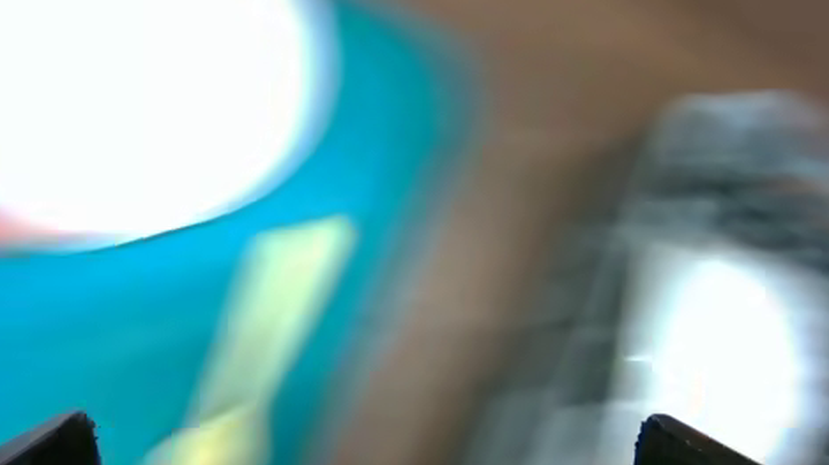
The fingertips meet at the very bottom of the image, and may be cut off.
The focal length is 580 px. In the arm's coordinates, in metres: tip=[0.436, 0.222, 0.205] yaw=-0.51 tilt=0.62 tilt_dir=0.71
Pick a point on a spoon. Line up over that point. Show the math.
Spoon: at (237, 396)
Where the gripper would land: (269, 360)
Error right in the picture ≈ -0.015 m
Error up in the picture ≈ -0.018 m
Picture right, in the arm's axes = (cos(yaw), sin(yaw)) = (cos(-0.51), sin(-0.51)) = (0.873, -0.488)
Picture up, in the arm's axes = (-sin(yaw), cos(yaw)) = (0.488, 0.873)
Move = error right × picture right + error up × picture up = -0.015 × (0.873, -0.488) + (-0.018) × (0.488, 0.873) = (-0.022, -0.008) m
New position = tip + move = (0.436, 0.222) + (-0.022, -0.008) = (0.414, 0.214) m
Length of the move = √((-0.022)² + (-0.008)²) = 0.023 m
Lined up to begin with (within 0.02 m)? 0.023 ≥ 0.02, so no
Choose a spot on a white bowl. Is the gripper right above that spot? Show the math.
White bowl: at (723, 343)
Where the gripper would land: (269, 360)
Error right in the picture ≈ 0.262 m
Error up in the picture ≈ 0.007 m
Picture right, in the arm's axes = (cos(yaw), sin(yaw)) = (cos(-0.51), sin(-0.51)) = (0.873, -0.488)
Picture up, in the arm's axes = (-sin(yaw), cos(yaw)) = (0.488, 0.873)
Move = error right × picture right + error up × picture up = 0.262 × (0.873, -0.488) + 0.007 × (0.488, 0.873) = (0.232, -0.122) m
New position = tip + move = (0.436, 0.222) + (0.232, -0.122) = (0.668, 0.100) m
Length of the move = √(0.232² + (-0.122)²) = 0.262 m
Lined up (within 0.02 m)? 0.262 ≥ 0.02, so no
